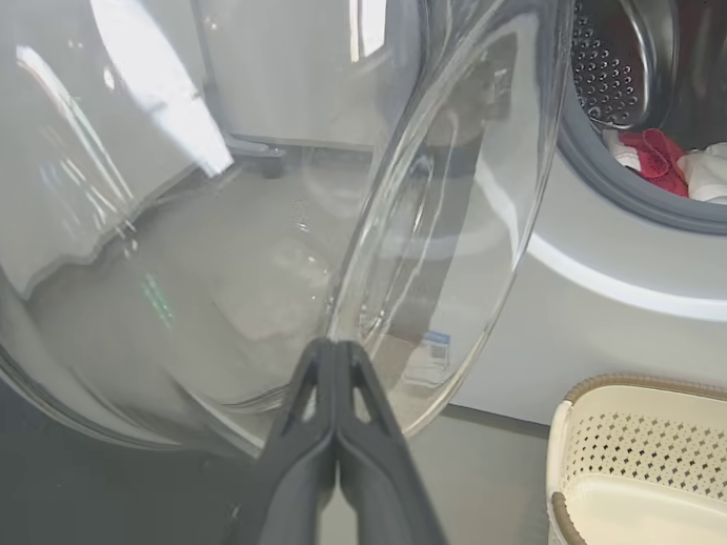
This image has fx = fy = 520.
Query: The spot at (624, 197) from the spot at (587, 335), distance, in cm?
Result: About 13.8 cm
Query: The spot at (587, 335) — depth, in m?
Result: About 0.512 m
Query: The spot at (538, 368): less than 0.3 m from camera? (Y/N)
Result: N
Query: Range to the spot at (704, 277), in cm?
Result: About 45.4 cm
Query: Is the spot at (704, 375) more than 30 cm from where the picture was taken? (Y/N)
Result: Y
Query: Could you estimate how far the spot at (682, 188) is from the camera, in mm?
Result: About 449 mm
